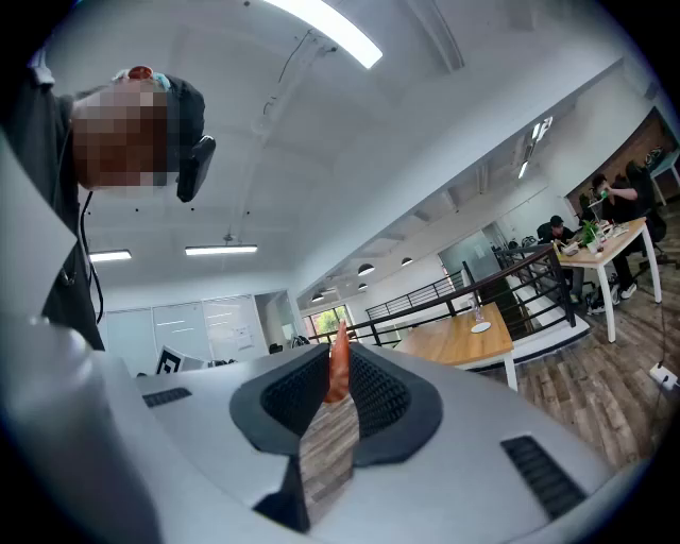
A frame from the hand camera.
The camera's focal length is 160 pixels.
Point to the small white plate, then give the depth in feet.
(479, 328), 3.0 feet
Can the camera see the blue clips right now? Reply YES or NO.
NO.
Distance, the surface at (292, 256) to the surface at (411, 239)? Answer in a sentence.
Measured in 3D, the distance from the surface at (292, 256) to the surface at (411, 239) is 18.0 feet.
